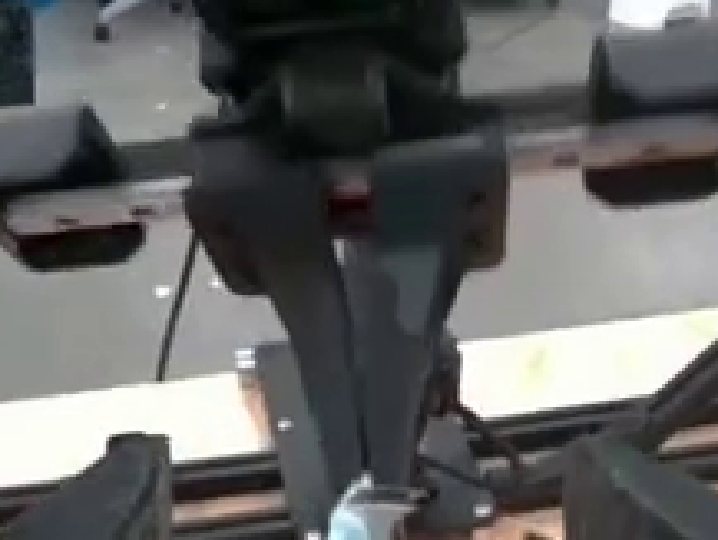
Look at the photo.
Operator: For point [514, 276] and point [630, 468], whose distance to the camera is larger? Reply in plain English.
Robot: Point [514, 276], by depth.
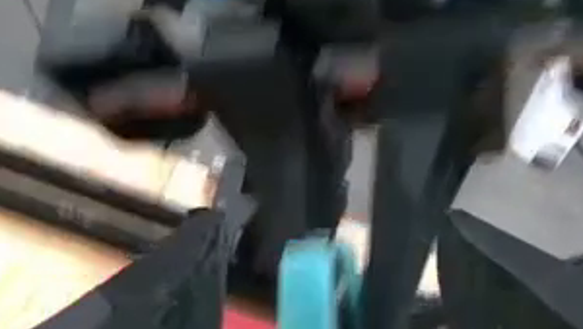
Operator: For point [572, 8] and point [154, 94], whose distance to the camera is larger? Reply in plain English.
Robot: Point [154, 94], by depth.
